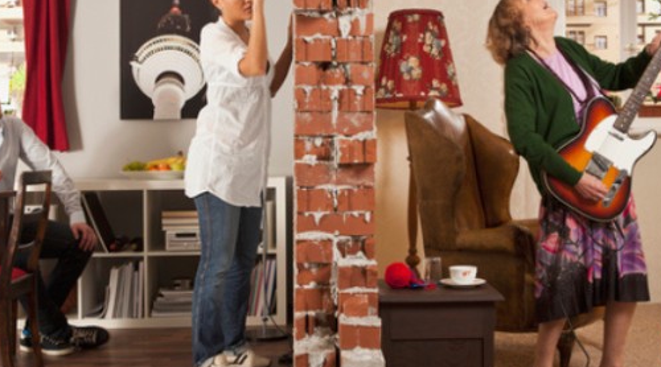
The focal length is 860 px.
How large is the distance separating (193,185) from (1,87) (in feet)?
7.46

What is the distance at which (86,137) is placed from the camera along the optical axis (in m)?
4.69

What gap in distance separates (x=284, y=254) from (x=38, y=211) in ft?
3.77

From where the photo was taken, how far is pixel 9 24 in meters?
4.82

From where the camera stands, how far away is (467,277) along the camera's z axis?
2.66 meters

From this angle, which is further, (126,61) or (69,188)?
(126,61)

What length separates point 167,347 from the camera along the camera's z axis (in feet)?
12.5

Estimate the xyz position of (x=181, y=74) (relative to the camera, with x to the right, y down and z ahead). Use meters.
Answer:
(-0.80, -0.59, 4.64)

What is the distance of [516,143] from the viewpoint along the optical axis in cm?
286

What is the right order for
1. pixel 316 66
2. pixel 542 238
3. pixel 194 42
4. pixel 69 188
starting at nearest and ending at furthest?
pixel 316 66 → pixel 542 238 → pixel 69 188 → pixel 194 42

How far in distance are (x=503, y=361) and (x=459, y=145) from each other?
910mm

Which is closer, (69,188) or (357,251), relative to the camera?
(357,251)

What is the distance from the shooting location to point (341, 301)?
2.03 meters

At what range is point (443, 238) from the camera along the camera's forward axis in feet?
10.7

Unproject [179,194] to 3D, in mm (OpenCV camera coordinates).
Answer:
(-813, 60, 4641)

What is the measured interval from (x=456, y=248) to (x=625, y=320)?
25.6 inches

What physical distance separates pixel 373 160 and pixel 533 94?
3.34ft

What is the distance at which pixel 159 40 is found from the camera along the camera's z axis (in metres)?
4.63

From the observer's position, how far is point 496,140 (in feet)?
12.0

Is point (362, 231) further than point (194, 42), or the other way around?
point (194, 42)

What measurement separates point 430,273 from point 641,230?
229 cm

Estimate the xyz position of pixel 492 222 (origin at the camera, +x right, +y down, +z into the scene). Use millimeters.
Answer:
(672, 162, 3578)

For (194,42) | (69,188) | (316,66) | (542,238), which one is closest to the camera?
(316,66)
